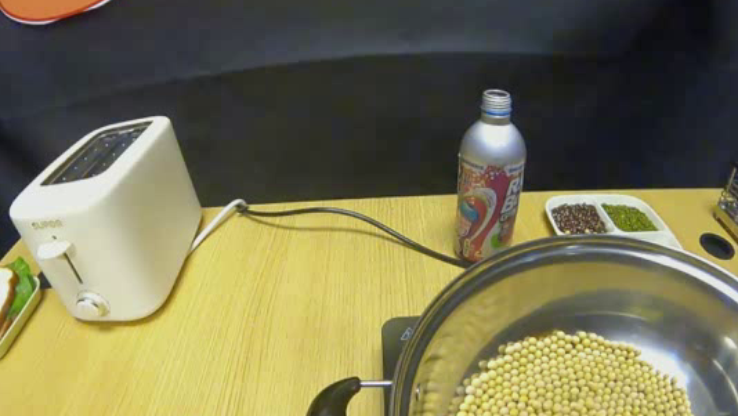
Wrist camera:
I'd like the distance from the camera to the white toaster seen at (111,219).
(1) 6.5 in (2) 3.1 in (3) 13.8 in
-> (3) 13.8 in
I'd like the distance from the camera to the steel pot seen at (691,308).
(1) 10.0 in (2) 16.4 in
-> (1) 10.0 in
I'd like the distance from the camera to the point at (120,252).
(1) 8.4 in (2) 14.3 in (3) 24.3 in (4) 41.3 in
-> (2) 14.3 in
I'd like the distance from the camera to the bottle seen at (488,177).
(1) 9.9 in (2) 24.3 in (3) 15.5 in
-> (3) 15.5 in
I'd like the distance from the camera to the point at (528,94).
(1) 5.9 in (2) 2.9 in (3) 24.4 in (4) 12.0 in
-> (3) 24.4 in
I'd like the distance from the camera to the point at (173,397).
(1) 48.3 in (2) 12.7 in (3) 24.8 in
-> (2) 12.7 in
